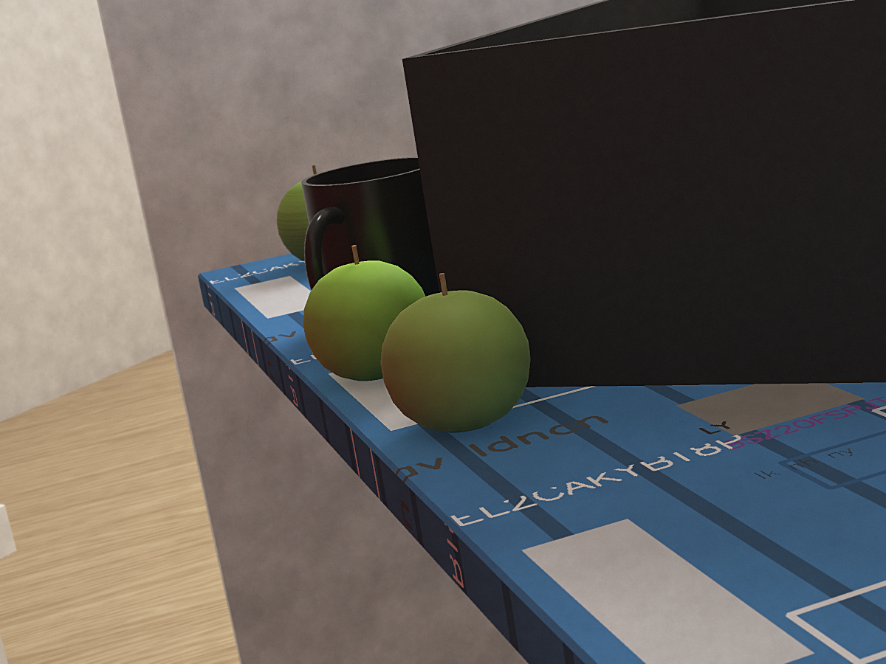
Camera distance of the spot at pixel (213,597)? (in m) Estimated at 2.3 m.
ok so the spot at pixel (172,218) and the spot at pixel (698,637), which one is further away from the camera in this shot The spot at pixel (172,218) lies farther out.
What is the distance between the camera and the spot at pixel (247,591)? (in m) I'd say 1.4 m.
Determine the distance from the spot at pixel (172,218) to the spot at pixel (698,637). (in m) 1.0 m or so.
Straight-line distance, the spot at pixel (313,527) to the spot at pixel (795,244)? (in m) My estimate is 0.9 m.
How far away from the viewer does the spot at pixel (313,527) sit? (in m) Estimated at 1.4 m.
